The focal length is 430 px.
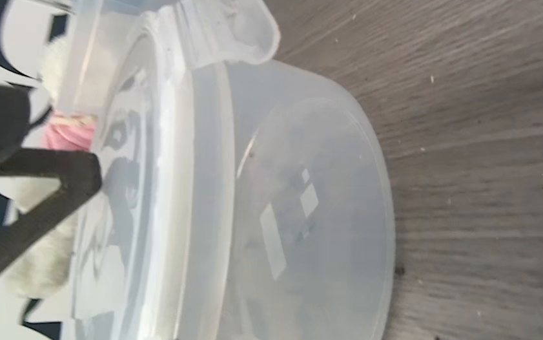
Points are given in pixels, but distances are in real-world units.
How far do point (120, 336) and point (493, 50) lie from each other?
0.132 metres

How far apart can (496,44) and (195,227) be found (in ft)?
0.336

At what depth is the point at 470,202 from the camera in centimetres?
13.1

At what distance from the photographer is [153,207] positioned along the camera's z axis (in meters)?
0.114

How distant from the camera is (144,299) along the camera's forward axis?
111mm

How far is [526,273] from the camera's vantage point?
113 mm

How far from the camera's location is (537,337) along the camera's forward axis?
109 millimetres

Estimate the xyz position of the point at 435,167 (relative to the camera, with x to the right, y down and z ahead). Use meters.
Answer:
(0.057, -0.001, 0.145)

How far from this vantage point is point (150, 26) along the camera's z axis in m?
0.137

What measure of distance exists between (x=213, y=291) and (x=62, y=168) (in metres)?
0.095

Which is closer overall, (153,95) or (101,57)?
(153,95)

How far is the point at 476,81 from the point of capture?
13.2cm

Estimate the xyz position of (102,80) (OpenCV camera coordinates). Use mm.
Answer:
(-113, -59, 310)

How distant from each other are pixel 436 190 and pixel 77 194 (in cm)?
13.4

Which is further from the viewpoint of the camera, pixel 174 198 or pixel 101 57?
pixel 101 57

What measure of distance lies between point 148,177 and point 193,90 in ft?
0.084

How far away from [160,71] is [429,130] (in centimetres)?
9.1

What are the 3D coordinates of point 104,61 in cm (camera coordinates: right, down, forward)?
(-10.8, -6.8, 29.9)

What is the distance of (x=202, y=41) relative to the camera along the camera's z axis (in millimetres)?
121

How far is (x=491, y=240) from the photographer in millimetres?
123
